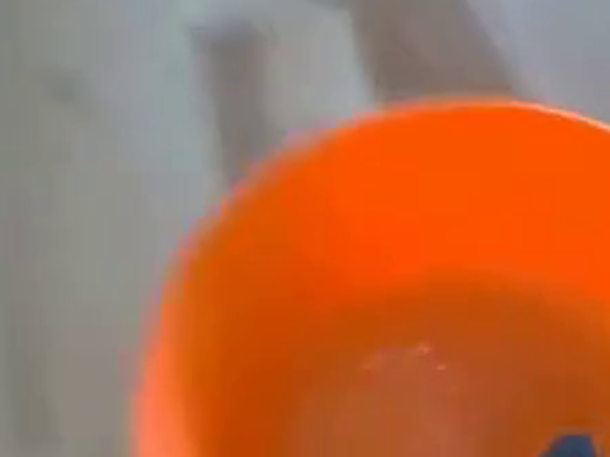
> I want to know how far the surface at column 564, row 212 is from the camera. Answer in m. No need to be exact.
0.18 meters
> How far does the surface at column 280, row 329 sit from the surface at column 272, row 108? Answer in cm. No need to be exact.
9 centimeters
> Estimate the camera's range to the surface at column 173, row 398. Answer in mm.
166 millimeters
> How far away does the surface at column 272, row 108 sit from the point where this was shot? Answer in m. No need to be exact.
0.26 meters
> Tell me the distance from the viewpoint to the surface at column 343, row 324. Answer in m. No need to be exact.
0.20 meters
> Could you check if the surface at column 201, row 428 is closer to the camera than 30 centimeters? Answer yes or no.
yes
